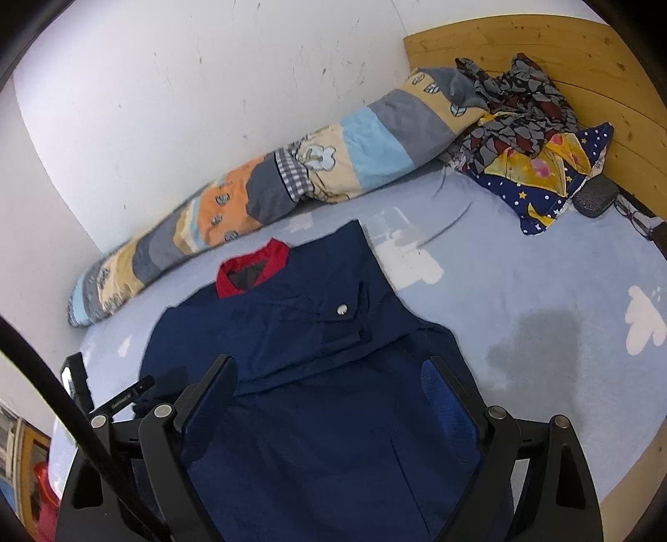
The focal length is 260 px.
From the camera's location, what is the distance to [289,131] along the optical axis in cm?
96.6

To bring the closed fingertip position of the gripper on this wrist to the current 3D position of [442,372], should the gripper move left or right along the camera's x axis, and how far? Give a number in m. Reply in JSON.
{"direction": "right", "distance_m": 0.044}

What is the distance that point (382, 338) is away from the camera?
288mm

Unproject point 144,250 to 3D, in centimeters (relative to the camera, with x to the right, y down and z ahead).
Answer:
(-59.7, -12.6, 66.4)

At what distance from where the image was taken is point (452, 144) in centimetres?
48.1

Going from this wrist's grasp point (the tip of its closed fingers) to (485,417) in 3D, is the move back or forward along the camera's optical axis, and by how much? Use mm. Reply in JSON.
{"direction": "back", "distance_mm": 64}

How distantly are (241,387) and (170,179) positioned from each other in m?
1.126

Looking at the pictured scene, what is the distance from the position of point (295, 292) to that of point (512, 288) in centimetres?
31.6

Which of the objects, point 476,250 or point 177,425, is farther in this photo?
point 476,250

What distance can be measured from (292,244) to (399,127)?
37.1cm

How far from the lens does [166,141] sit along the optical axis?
846mm

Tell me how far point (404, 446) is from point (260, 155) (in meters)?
1.166

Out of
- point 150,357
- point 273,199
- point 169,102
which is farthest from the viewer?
point 169,102

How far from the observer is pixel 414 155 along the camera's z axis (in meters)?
0.497

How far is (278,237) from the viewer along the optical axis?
23.19 inches

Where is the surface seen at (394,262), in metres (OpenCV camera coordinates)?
(0.098, -0.042, 0.388)

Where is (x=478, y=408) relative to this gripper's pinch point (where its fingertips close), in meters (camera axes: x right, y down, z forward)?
(0.049, 0.004, -0.059)

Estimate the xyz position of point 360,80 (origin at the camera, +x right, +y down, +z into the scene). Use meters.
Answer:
(0.128, -0.911, 0.842)

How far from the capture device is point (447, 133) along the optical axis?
447mm

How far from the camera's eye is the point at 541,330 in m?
0.223

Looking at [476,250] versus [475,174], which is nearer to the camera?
[476,250]

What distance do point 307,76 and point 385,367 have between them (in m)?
1.127

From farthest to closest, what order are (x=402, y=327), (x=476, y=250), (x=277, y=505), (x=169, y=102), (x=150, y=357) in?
(x=169, y=102)
(x=150, y=357)
(x=476, y=250)
(x=402, y=327)
(x=277, y=505)

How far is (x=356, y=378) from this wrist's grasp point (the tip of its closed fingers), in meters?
0.159

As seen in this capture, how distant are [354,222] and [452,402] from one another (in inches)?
16.22

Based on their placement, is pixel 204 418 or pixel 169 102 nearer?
pixel 204 418

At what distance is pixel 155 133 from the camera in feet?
2.625
